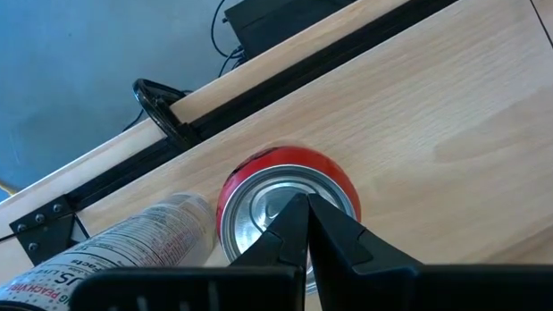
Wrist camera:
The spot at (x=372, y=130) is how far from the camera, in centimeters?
22.7 centimeters
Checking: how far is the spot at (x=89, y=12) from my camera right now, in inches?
42.2 inches
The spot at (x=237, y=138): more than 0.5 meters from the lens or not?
nope
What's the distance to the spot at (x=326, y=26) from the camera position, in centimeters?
25.6 centimeters
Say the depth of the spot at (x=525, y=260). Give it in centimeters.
23.2 centimeters
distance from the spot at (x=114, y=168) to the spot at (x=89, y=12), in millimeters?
1117 millimeters
